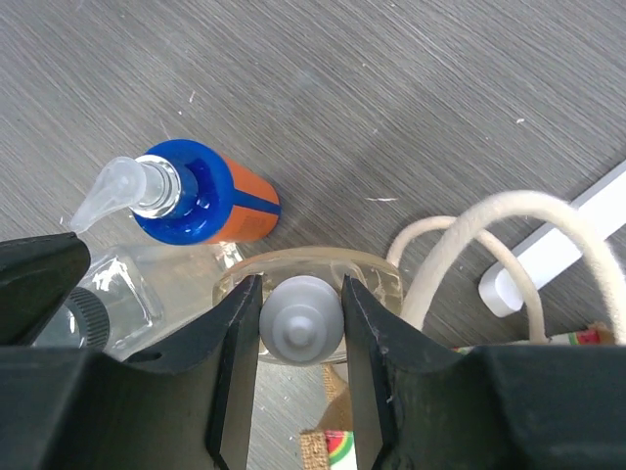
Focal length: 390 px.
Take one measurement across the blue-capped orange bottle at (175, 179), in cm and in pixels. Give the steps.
Actual size ~ 5.3 cm
Opposite edges: (175, 140), (175, 244)
Size in pixels = 244 - 140 = 104 px
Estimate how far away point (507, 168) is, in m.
0.300
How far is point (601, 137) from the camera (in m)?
0.290
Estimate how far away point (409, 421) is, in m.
0.057
